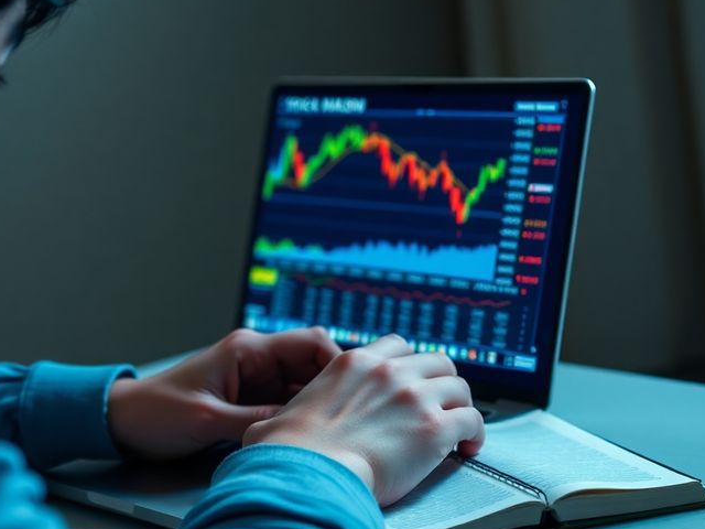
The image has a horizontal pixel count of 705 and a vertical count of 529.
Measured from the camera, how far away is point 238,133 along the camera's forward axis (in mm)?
2427

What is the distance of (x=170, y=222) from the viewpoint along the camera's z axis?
2356mm

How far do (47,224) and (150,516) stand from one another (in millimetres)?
1498

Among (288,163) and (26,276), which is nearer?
(288,163)

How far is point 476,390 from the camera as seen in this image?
99 cm

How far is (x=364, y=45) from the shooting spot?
2.53 metres

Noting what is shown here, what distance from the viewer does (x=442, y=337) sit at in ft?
3.34

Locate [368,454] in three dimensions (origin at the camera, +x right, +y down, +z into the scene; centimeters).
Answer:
(1, 12, 70)

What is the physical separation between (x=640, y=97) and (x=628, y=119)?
1.9 inches

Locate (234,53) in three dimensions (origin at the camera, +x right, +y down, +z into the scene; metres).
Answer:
(-0.26, -0.46, 2.37)

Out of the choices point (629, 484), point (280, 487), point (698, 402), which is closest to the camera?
point (280, 487)

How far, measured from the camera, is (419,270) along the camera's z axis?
104 centimetres

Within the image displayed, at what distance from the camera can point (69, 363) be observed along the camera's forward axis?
222 cm

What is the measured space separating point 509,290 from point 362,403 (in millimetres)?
280

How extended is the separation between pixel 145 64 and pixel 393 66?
61 centimetres

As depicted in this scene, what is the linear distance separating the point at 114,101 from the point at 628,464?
1.66 m

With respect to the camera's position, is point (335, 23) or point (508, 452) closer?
point (508, 452)

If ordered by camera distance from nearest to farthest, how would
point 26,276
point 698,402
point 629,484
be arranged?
1. point 629,484
2. point 698,402
3. point 26,276

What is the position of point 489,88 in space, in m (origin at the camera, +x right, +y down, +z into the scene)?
(0.13, -0.16, 1.02)

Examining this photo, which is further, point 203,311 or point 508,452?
point 203,311

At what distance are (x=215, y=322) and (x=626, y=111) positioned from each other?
999 mm

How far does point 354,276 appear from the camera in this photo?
1089 mm

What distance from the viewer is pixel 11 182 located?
6.97ft
